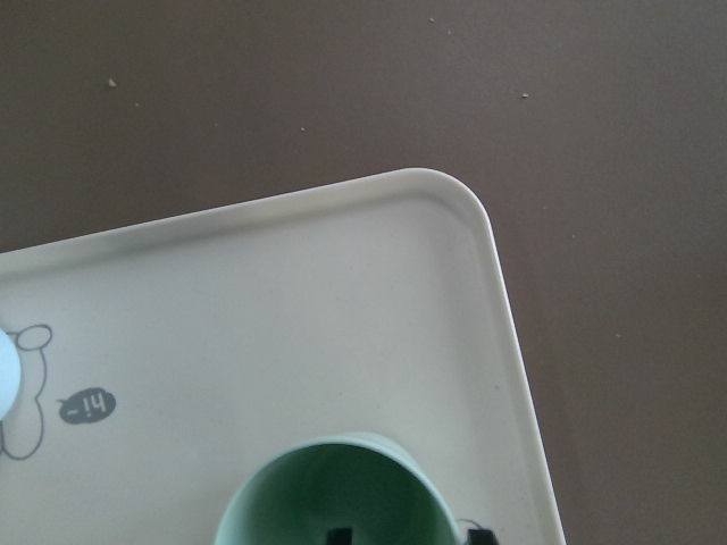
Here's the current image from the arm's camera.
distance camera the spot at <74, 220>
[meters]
0.269 meters
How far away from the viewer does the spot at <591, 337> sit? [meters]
0.239 meters
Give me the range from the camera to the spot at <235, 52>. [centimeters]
27.6 centimeters
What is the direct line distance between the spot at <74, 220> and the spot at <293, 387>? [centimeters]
14.3 centimeters
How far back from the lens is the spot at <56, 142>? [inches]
10.9 inches
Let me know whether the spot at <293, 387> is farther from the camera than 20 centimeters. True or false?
true
